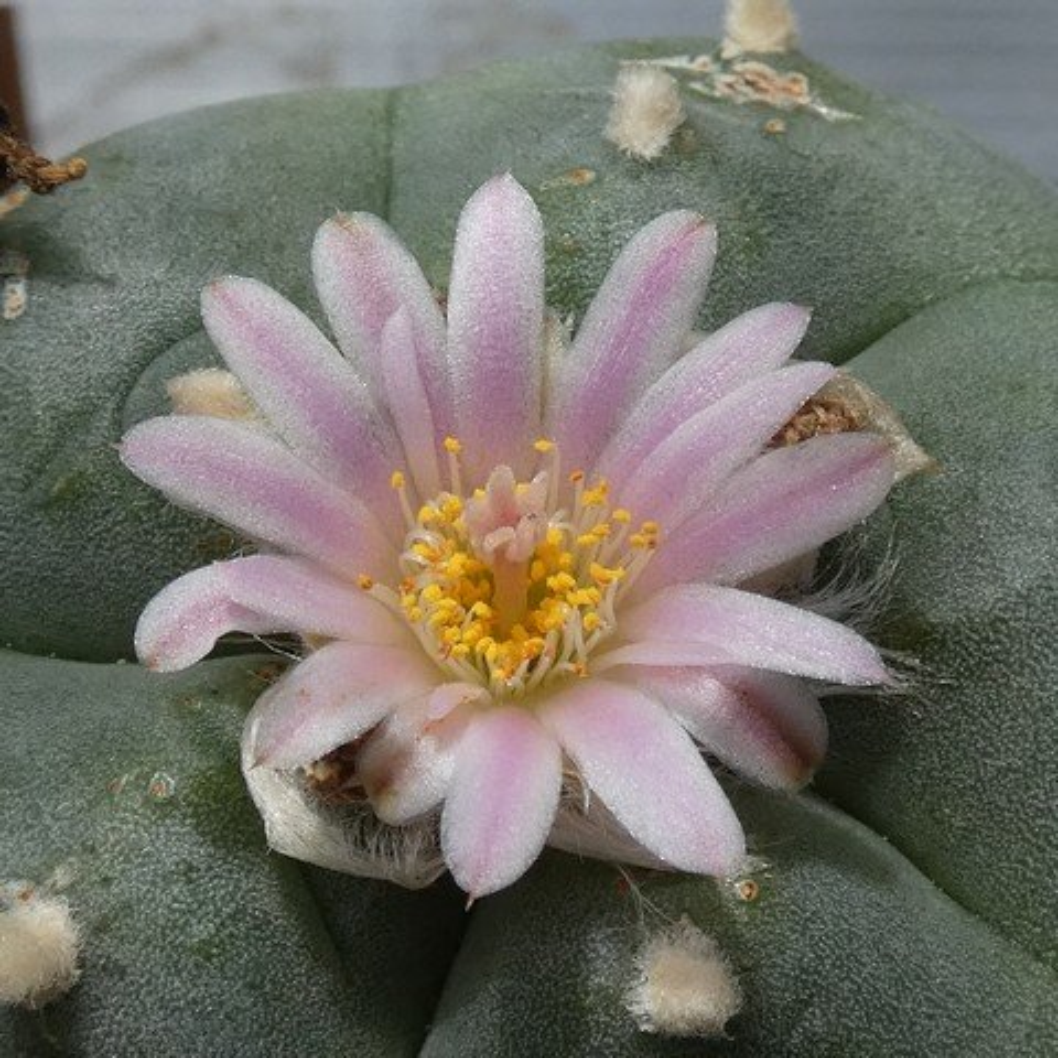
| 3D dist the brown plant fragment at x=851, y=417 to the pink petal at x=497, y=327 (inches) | 0.4 |
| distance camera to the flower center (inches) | 3.1 |
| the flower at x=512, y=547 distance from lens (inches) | 3.0 |
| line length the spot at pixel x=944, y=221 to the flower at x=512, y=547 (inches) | 0.9 |
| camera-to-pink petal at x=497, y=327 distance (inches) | 3.0 |
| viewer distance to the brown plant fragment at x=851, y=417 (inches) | 3.0 |
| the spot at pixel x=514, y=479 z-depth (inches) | 3.1 |
